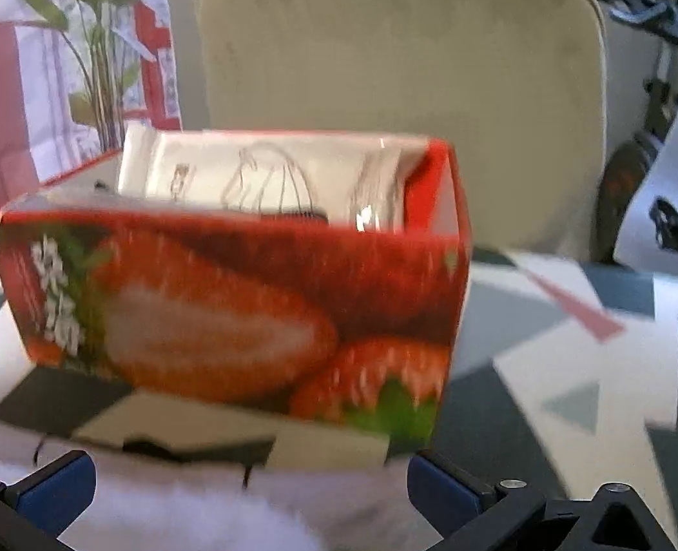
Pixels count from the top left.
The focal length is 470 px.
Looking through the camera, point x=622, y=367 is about 0.34 m away.
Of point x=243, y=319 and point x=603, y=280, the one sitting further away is point x=603, y=280.
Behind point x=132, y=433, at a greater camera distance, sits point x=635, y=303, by 0.18 m.
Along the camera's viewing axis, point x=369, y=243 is 0.22 m out.
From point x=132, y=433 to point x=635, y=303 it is 0.49 m.
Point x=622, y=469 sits 0.25 m from the camera.
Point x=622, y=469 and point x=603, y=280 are 0.29 m apart.
